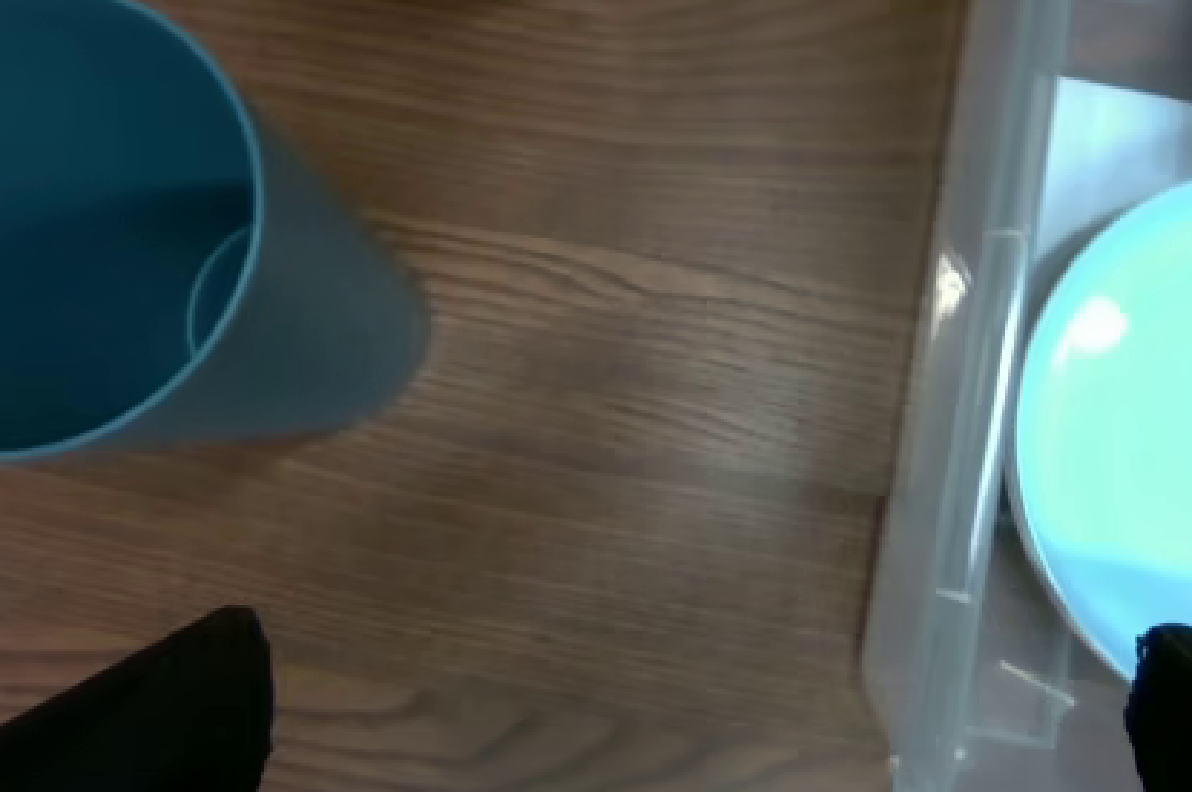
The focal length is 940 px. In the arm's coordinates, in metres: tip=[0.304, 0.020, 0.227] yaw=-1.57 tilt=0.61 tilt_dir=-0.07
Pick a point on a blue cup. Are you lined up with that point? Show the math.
Blue cup: pixel (90, 279)
Going straight down, the gripper lands at: (670, 524)
Error right in the image ≈ -0.162 m
Error up in the image ≈ 0.069 m
Image right, in the arm's axes = (cos(yaw), sin(yaw)) = (cos(-1.57), sin(-1.57)) = (0.001, -1.000)
Image up, in the arm's axes = (-sin(yaw), cos(yaw)) = (1.000, 0.001)
Move = error right · image right + error up · image up = -0.162 · (0.001, -1.000) + 0.069 · (1.000, 0.001) = (0.069, 0.162) m
New position = tip + move = (0.304, 0.020) + (0.069, 0.162) = (0.373, 0.182) m
Distance to move = √(0.069² + 0.162²) = 0.176 m
Lined up (within 0.02 m)? 0.176 ≥ 0.02, so no
